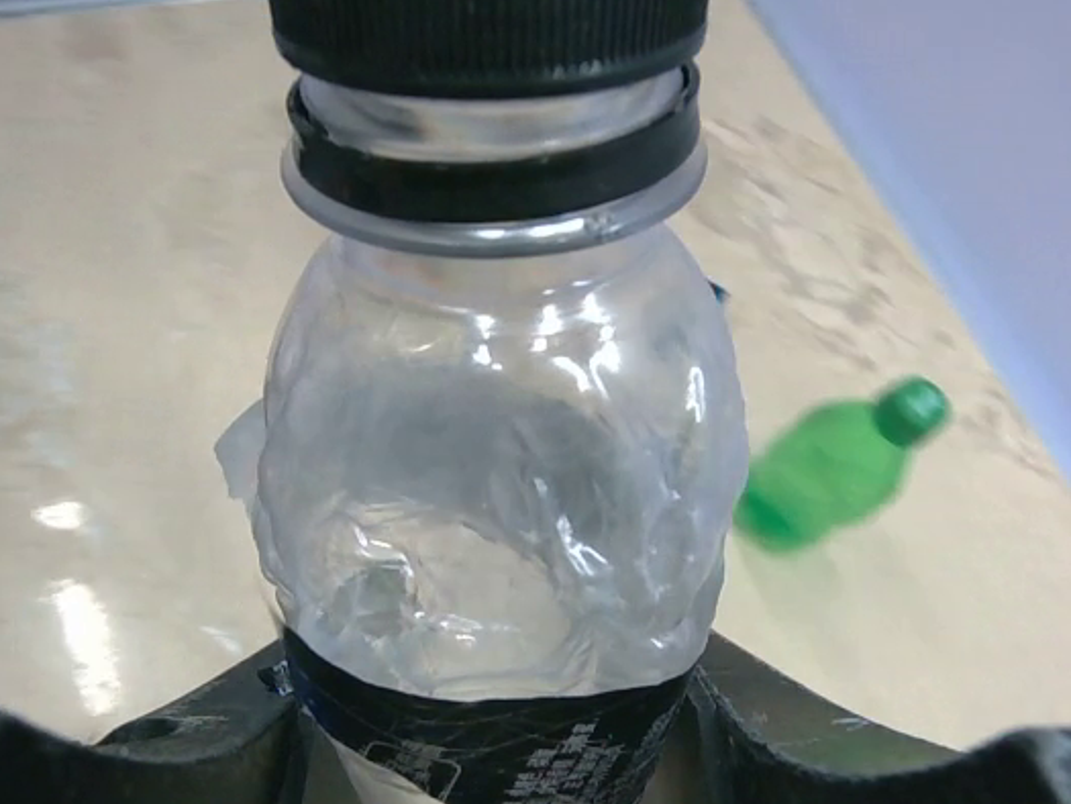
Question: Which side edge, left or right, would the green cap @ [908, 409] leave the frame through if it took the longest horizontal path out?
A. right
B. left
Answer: B

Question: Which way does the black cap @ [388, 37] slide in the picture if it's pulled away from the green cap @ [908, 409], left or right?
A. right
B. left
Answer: B

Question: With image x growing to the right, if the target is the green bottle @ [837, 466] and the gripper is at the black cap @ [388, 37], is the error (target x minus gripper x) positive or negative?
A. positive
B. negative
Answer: A

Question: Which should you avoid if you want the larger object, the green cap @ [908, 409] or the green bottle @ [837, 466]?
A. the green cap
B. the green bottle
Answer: A

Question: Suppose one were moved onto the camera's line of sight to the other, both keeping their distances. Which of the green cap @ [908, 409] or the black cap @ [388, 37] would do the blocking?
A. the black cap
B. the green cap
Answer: A

